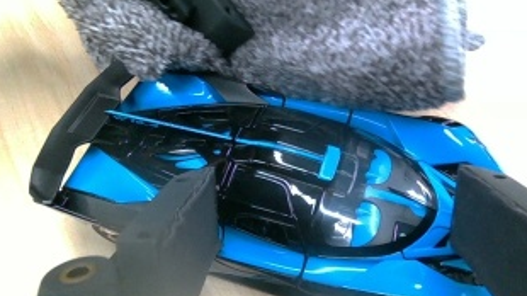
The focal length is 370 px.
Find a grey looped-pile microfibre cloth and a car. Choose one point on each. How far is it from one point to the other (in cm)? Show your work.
Grey looped-pile microfibre cloth: at (361, 41), depth ≈ 11.1 cm
Car: at (335, 174), depth ≈ 10.3 cm
Gap across the image ≈ 4.1 cm
Depth gap = 11.1 - 10.3 = 0.8 cm
Total distance = √(gap across the image² + depth gap²) = √(4.1² + 0.8²) = 4.2 cm
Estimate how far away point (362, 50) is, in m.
0.11
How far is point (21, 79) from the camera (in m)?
0.18
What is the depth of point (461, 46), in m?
0.10
